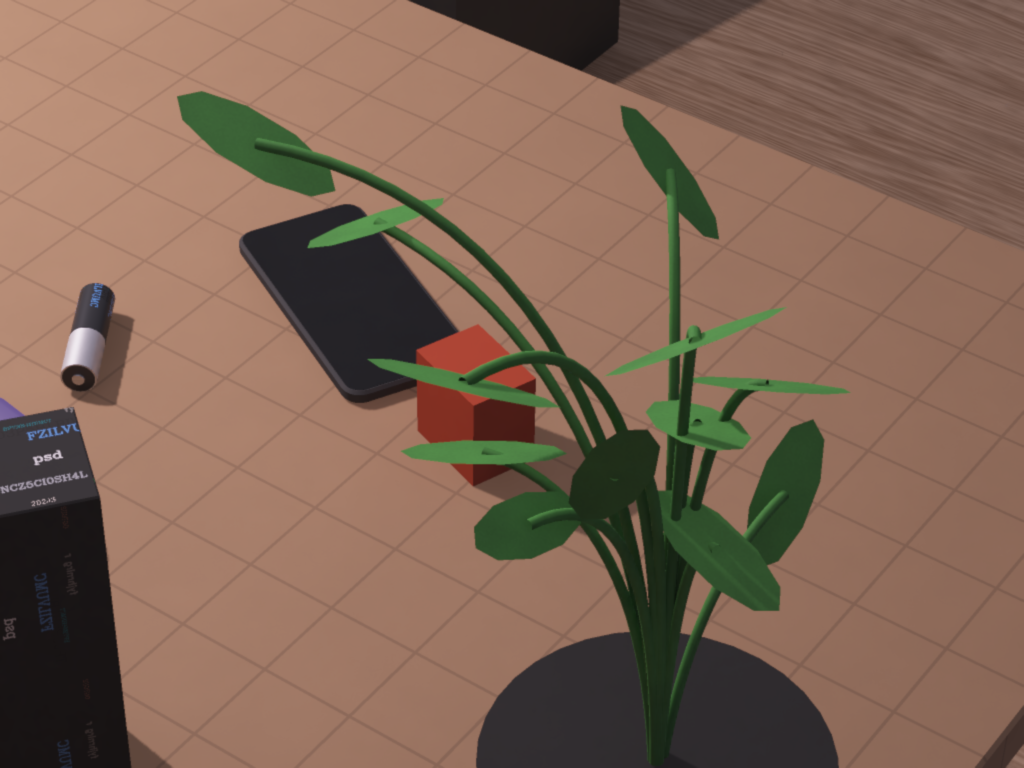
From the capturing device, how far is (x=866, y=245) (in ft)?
4.82

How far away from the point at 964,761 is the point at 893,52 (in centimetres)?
193.6

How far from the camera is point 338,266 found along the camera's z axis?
1435mm

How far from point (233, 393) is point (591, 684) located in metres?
0.37

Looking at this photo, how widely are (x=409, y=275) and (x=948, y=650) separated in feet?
1.18

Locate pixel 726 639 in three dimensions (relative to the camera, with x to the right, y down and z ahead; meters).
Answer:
(0.097, 0.115, 1.244)

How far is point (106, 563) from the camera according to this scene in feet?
3.51

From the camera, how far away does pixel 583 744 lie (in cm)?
103.2

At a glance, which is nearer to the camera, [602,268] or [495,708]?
[495,708]

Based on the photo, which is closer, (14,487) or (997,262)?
(14,487)

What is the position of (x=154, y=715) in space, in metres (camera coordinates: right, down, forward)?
(-0.156, 0.145, 1.205)

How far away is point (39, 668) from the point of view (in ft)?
3.59

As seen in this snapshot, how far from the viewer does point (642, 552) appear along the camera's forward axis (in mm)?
1287

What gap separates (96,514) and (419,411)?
1.020ft

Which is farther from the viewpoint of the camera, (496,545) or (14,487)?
(14,487)

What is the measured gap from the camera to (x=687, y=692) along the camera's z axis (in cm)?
105.3

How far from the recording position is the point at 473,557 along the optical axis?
128.3 centimetres
